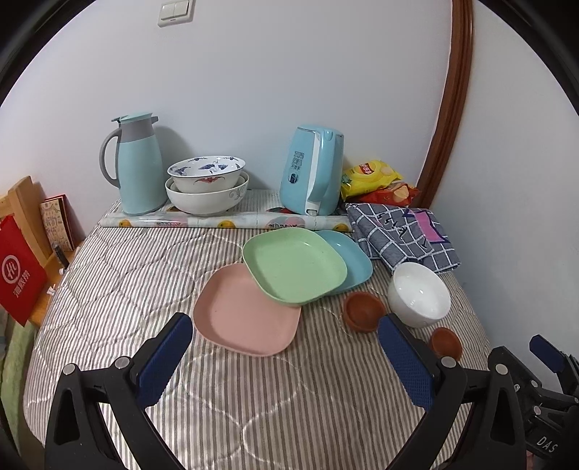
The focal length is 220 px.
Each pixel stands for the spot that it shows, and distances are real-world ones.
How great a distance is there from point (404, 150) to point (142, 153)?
72.7 centimetres

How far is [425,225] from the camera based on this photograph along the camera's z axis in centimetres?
46.9

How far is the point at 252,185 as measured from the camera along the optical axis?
0.609m

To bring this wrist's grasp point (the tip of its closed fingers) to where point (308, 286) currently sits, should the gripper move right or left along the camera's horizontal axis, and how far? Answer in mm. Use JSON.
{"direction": "right", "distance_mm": 33}

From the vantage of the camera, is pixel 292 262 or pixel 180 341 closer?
pixel 180 341

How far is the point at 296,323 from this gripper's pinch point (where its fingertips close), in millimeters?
165

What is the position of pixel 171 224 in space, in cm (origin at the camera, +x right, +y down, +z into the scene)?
(-24.4, -5.7, 42.7)

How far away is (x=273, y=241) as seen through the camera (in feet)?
1.223

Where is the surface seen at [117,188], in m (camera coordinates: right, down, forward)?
(-0.517, -0.191, 0.518)

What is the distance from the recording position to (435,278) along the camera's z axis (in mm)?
342

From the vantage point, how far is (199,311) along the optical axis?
0.285 m

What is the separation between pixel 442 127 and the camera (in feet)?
1.617

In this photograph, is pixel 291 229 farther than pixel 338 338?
Yes

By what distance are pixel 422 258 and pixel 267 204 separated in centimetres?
39.1

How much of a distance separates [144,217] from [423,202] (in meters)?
0.850

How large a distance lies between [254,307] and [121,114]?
0.613 meters

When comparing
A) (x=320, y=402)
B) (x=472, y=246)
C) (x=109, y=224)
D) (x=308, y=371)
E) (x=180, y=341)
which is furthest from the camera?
(x=472, y=246)

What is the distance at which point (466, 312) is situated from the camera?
0.353 meters

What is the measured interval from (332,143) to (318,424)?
0.445 meters

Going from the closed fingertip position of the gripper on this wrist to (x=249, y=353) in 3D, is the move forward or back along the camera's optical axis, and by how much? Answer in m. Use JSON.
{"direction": "forward", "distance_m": 0.130}

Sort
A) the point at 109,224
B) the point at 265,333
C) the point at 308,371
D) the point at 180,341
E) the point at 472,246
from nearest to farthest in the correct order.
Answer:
the point at 180,341
the point at 308,371
the point at 265,333
the point at 109,224
the point at 472,246

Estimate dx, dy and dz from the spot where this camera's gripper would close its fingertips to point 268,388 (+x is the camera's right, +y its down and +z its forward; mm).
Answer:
(-22, 134, 106)

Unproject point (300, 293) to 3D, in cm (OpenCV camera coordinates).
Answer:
(2.1, 5.9, 31.1)

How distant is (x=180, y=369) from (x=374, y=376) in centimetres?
26.1

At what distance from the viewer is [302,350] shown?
0.928ft

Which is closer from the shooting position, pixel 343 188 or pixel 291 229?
pixel 291 229

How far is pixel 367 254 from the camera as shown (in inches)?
16.76
